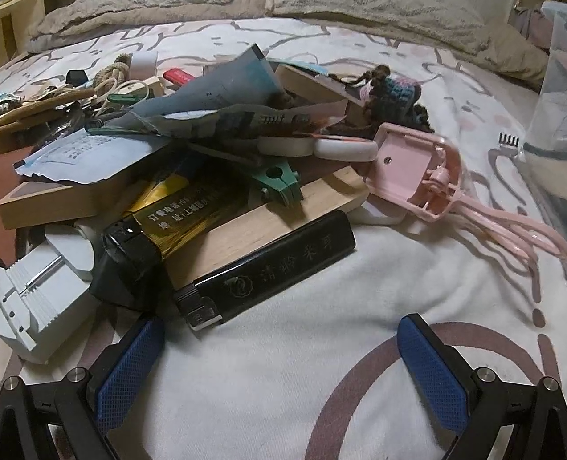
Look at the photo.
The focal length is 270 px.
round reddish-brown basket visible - False.
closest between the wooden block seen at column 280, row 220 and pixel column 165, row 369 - Pixel column 165, row 369.
